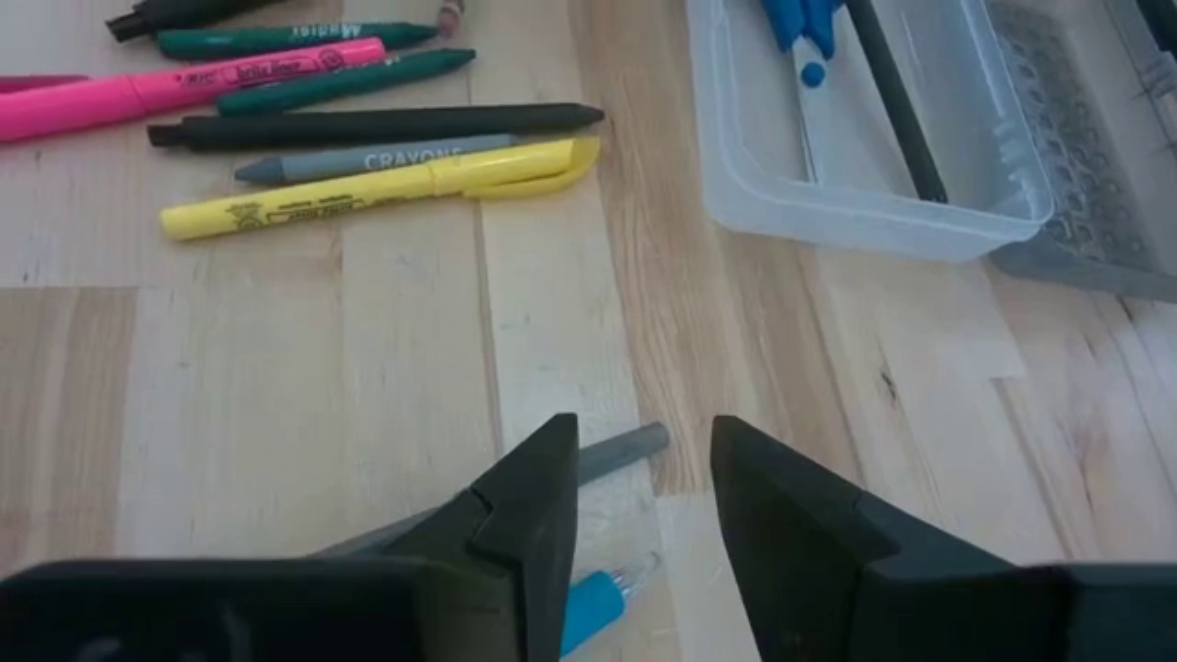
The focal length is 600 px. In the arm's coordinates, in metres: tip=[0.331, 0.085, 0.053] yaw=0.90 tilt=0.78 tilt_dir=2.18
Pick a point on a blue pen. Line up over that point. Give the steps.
Blue pen: pixel (596, 602)
Going straight down, the gripper lands at: (559, 489)
Gap right in the picture ≈ 0.009 m
Gap up in the picture ≈ -0.030 m
Picture right, in the arm's axes = (cos(yaw), sin(yaw)) = (cos(0.90), sin(0.90)) = (0.622, 0.783)
Picture up, in the arm's axes = (-sin(yaw), cos(yaw)) = (-0.783, 0.622)
Move = gap right · picture right + gap up · picture up = 0.009 · (0.622, 0.783) + (-0.030) · (-0.783, 0.622) = (0.029, -0.012) m
Goal = tip + move = (0.331, 0.085) + (0.029, -0.012) = (0.360, 0.073) m
Distance to move = √(0.029² + (-0.012)²) = 0.031 m
Lined up to begin with (within 0.02 m)? 0.031 ≥ 0.02, so no
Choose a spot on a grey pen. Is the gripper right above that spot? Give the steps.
Grey pen: pixel (624, 451)
Going straight down, the gripper lands at: (559, 489)
Gap right in the picture ≈ 0.019 m
Gap up in the picture ≈ 0.011 m
Picture right, in the arm's axes = (cos(yaw), sin(yaw)) = (cos(0.90), sin(0.90)) = (0.622, 0.783)
Picture up, in the arm's axes = (-sin(yaw), cos(yaw)) = (-0.783, 0.622)
Move = gap right · picture right + gap up · picture up = 0.019 · (0.622, 0.783) + 0.011 · (-0.783, 0.622) = (0.003, 0.022) m
Goal = tip + move = (0.331, 0.085) + (0.003, 0.022) = (0.334, 0.107) m
Distance to move = √(0.003² + 0.022²) = 0.022 m
Lined up (within 0.02 m)? 0.022 ≥ 0.02, so no
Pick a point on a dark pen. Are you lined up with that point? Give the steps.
Dark pen: pixel (896, 102)
Going straight down, the gripper lands at: (559, 489)
Gap right in the picture ≈ 0.142 m
Gap up in the picture ≈ 0.169 m
Picture right, in the arm's axes = (cos(yaw), sin(yaw)) = (cos(0.90), sin(0.90)) = (0.622, 0.783)
Picture up, in the arm's axes = (-sin(yaw), cos(yaw)) = (-0.783, 0.622)
Move = gap right · picture right + gap up · picture up = 0.142 · (0.622, 0.783) + 0.169 · (-0.783, 0.622) = (-0.044, 0.216) m
Goal = tip + move = (0.331, 0.085) + (-0.044, 0.216) = (0.287, 0.301) m
Distance to move = √((-0.044)² + 0.216²) = 0.220 m
Lined up (within 0.02 m)? 0.220 ≥ 0.02, so no
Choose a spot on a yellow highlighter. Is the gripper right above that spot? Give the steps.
Yellow highlighter: pixel (377, 190)
Going straight down, the gripper lands at: (559, 489)
Gap right in the picture ≈ -0.062 m
Gap up in the picture ≈ 0.088 m
Picture right, in the arm's axes = (cos(yaw), sin(yaw)) = (cos(0.90), sin(0.90)) = (0.622, 0.783)
Picture up, in the arm's axes = (-sin(yaw), cos(yaw)) = (-0.783, 0.622)
Move = gap right · picture right + gap up · picture up = -0.062 · (0.622, 0.783) + 0.088 · (-0.783, 0.622) = (-0.107, 0.006) m
Goal = tip + move = (0.331, 0.085) + (-0.107, 0.006) = (0.224, 0.091) m
Distance to move = √((-0.107)² + 0.006²) = 0.107 m
Lined up (within 0.02 m)? 0.107 ≥ 0.02, so no
